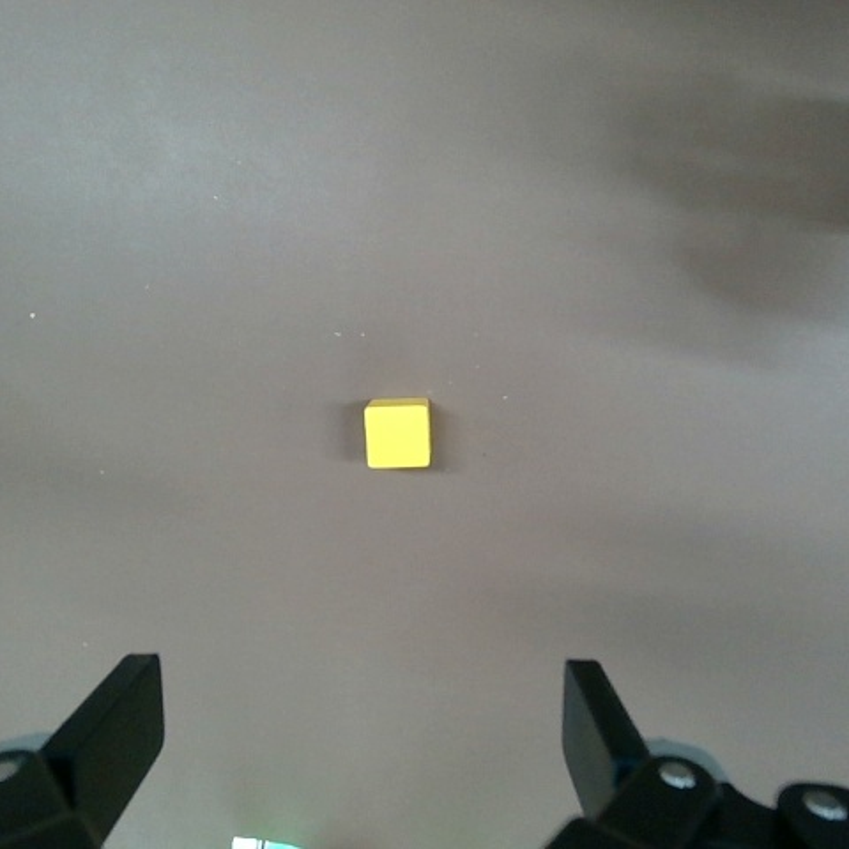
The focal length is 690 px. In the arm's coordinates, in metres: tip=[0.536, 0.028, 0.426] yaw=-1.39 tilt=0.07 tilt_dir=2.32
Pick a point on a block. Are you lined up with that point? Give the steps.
Block: pixel (395, 434)
Where the gripper would land: (423, 429)
Gap right in the picture ≈ -0.022 m
Gap up in the picture ≈ -0.003 m
Picture right, in the arm's axes = (cos(yaw), sin(yaw)) = (cos(-1.39), sin(-1.39)) = (0.180, -0.984)
Picture up, in the arm's axes = (-sin(yaw), cos(yaw)) = (0.984, 0.180)
Move = gap right * picture right + gap up * picture up = -0.022 * (0.180, -0.984) + (-0.003) * (0.984, 0.180) = (-0.007, 0.021) m
Goal = tip + move = (0.536, 0.028) + (-0.007, 0.021) = (0.529, 0.049) m
Distance to move = sqrt((-0.007)^2 + 0.021^2) = 0.022 m
Lined up (within 0.02 m)? 0.022 >= 0.02, so no
